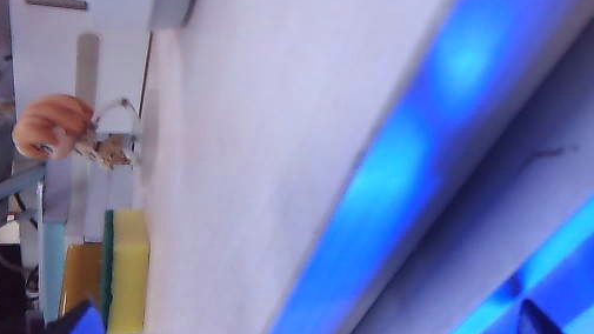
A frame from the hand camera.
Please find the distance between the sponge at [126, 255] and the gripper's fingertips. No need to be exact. approximately 35 cm
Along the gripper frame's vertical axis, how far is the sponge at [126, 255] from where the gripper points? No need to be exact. 23 cm down
